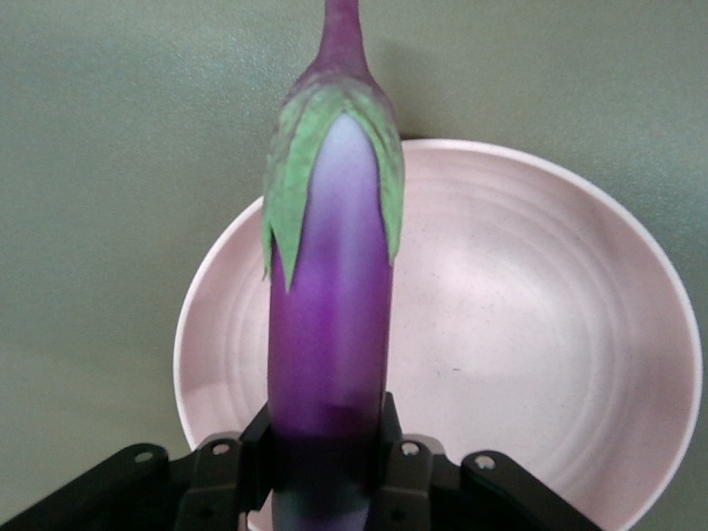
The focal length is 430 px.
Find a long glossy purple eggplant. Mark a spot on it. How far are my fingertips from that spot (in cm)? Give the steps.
Where the fingertips would meet: at (330, 432), depth ≈ 16.4 cm
Long glossy purple eggplant: at (333, 207), depth ≈ 10.3 cm
Ahead = object depth − fingertip depth = 10.3 − 16.4 = -6.1 cm
Right of the fingertips ≈ 0.5 cm
Down from the fingertips ≈ -7.7 cm
Distance = √(ahead² + right² + down²) = √((-6.1)² + 0.5² + (-7.7)²) = 9.8 cm
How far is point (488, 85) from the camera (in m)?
0.154
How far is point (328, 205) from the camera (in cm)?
10.2
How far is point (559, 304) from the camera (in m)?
0.168
